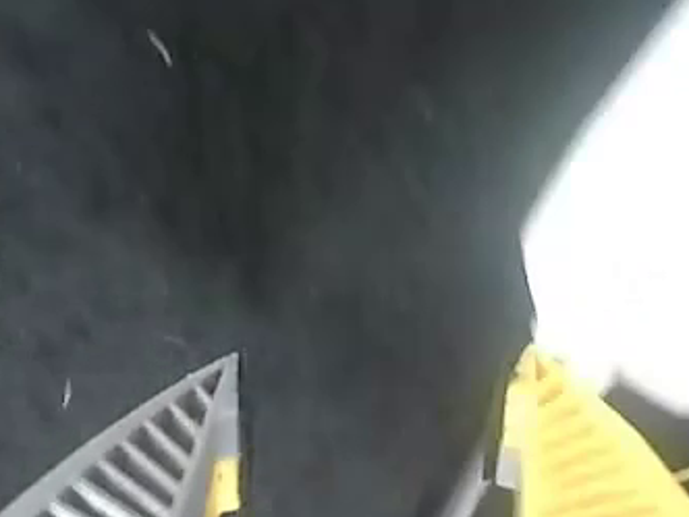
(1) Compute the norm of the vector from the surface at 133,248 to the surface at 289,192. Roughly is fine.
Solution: 2 cm
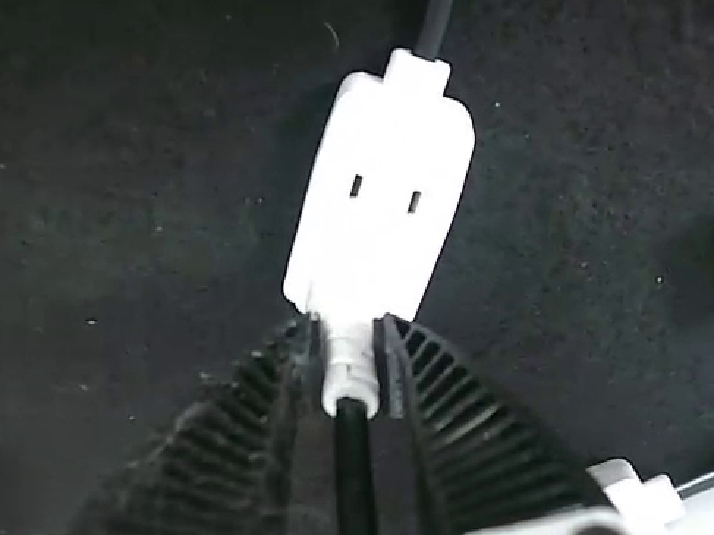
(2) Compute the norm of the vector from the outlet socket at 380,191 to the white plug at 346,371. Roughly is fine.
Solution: 4 cm
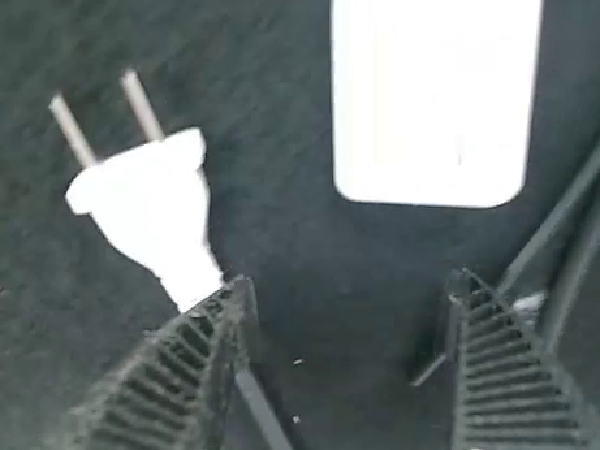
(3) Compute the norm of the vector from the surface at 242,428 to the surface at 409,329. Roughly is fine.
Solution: 5 cm
